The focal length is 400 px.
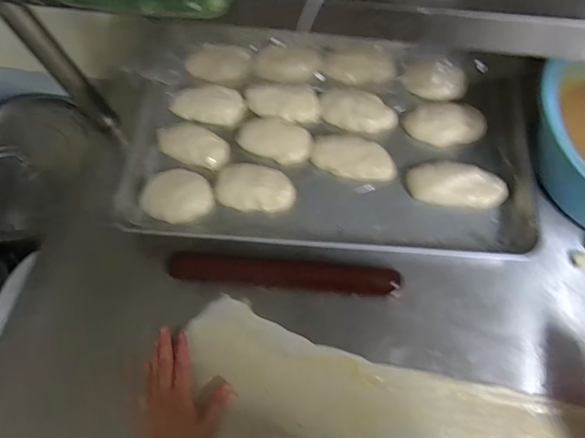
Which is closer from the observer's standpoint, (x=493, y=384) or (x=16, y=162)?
(x=493, y=384)

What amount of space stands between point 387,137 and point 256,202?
239mm

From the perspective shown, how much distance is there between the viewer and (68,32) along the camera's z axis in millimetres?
1030

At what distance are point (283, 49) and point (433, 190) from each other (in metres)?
0.364

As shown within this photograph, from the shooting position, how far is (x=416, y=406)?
505mm

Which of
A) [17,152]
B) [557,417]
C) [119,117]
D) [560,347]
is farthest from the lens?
[17,152]

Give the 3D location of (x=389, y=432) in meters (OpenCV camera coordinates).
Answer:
(0.121, 0.267, 0.497)

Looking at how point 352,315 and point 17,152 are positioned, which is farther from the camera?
point 17,152

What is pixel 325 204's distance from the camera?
2.037 ft

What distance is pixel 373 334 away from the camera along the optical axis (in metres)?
0.542

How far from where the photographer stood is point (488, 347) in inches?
20.98

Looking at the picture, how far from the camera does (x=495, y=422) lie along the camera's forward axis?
494mm

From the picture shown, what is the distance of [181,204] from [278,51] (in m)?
0.326

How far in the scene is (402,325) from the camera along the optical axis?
53.8cm

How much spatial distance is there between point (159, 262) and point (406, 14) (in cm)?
44.4

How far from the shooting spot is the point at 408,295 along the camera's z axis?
541 millimetres

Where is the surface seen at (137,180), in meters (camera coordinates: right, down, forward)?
(-0.247, -0.061, 0.632)

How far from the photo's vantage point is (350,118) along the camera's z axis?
2.130 feet

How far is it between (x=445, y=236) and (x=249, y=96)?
15.63 inches

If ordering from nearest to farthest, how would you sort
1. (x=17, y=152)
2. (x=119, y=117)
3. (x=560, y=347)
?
(x=560, y=347) < (x=119, y=117) < (x=17, y=152)

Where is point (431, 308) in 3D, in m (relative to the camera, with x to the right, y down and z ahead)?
(0.188, 0.122, 0.538)

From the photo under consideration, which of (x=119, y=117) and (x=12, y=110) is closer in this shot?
(x=119, y=117)

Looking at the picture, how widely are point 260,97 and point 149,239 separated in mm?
301
